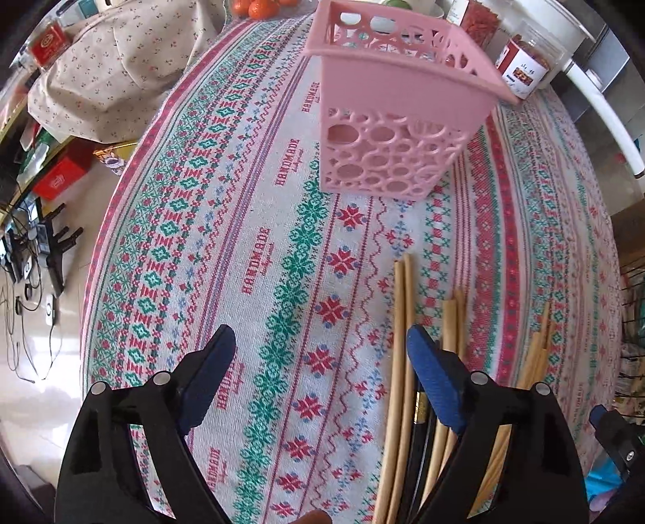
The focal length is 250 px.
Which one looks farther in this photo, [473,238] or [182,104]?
[182,104]

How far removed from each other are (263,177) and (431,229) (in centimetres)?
11.5

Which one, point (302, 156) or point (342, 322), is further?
point (302, 156)

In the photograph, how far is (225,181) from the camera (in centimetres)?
15.3

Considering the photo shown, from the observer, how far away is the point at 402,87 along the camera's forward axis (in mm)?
70

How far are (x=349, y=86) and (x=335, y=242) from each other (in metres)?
0.089

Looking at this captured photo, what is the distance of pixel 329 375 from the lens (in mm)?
126

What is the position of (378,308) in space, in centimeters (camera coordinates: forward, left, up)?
(13.6, -3.2, -2.6)

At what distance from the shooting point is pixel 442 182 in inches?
6.19

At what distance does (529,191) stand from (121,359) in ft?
1.168

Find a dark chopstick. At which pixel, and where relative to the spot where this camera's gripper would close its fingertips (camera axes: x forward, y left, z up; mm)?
(421, 439), offset (-18, -60, -71)

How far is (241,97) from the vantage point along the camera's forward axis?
6.73 inches

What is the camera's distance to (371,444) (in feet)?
0.378

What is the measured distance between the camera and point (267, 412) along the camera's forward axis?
11.9 cm

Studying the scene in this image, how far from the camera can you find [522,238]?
0.149 meters

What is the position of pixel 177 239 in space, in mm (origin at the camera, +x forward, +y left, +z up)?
(142, 94, 16)

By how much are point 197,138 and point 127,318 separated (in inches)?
5.67

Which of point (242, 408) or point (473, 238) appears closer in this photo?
point (242, 408)
